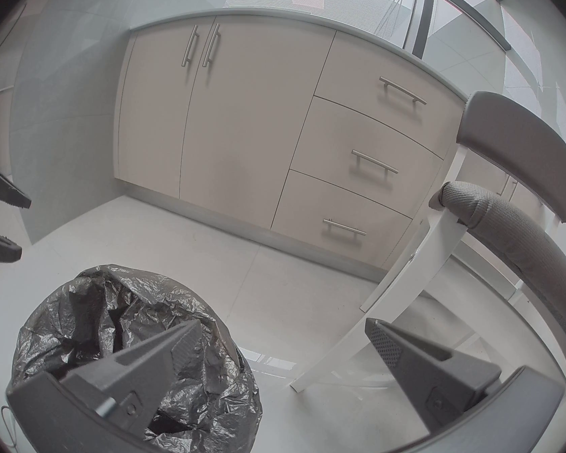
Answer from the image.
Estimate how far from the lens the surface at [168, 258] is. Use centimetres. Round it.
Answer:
about 49cm
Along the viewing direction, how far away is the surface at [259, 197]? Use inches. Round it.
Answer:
about 22in
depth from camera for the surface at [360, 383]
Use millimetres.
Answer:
about 315mm
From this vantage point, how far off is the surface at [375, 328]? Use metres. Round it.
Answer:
about 0.08m
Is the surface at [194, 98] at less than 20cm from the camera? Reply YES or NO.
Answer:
NO
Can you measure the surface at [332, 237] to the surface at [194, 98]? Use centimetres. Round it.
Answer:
about 65cm
